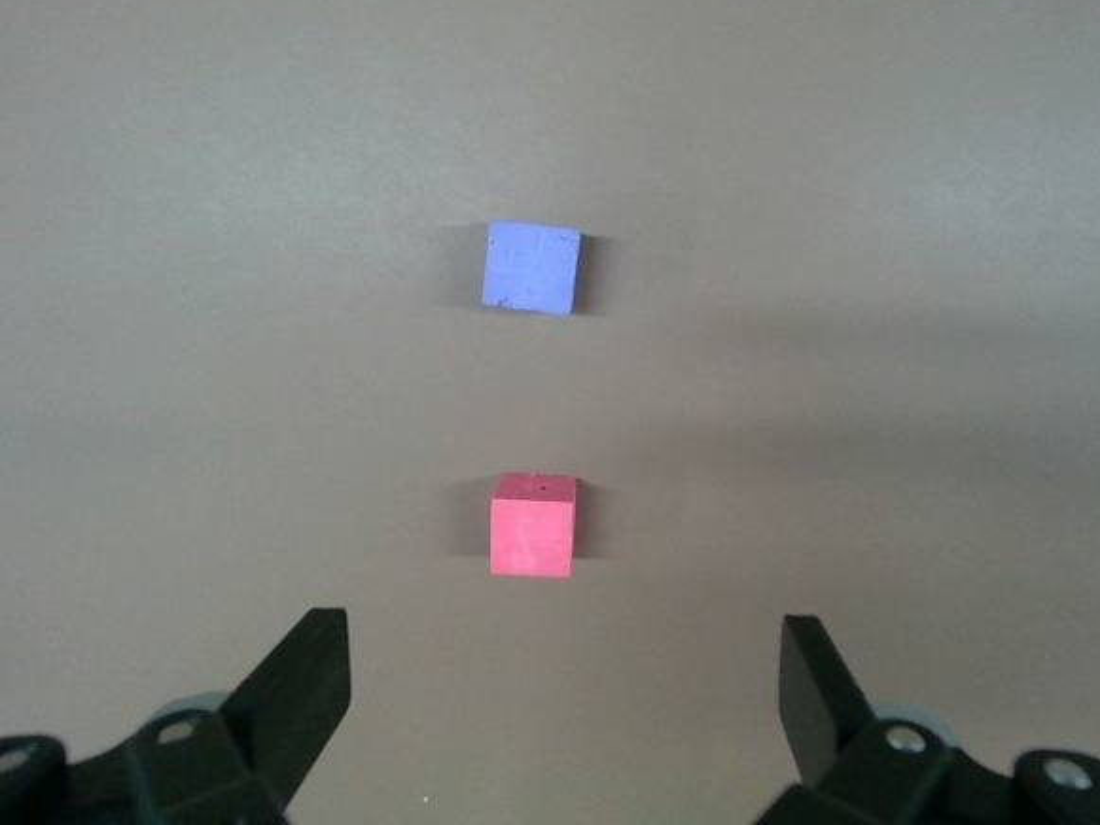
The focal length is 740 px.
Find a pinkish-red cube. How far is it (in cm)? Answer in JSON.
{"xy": [532, 504], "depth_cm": 53.6}
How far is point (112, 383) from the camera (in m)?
0.57
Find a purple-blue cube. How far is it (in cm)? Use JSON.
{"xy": [532, 258], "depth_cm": 50.2}
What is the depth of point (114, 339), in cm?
56.5
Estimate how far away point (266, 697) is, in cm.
11.5
